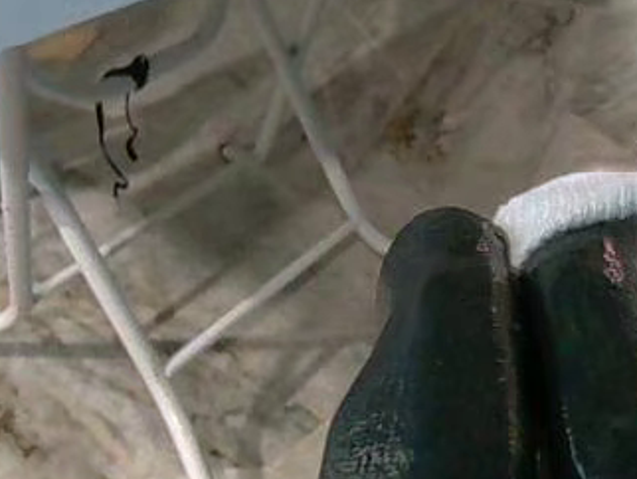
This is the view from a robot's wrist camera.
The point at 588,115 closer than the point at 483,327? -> no
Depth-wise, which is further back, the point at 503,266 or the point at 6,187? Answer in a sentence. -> It would be the point at 6,187.
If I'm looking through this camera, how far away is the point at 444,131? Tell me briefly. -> 138.8 cm or so.
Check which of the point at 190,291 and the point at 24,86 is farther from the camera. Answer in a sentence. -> The point at 190,291 is further away.
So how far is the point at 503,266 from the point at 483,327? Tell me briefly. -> ~1.2 cm
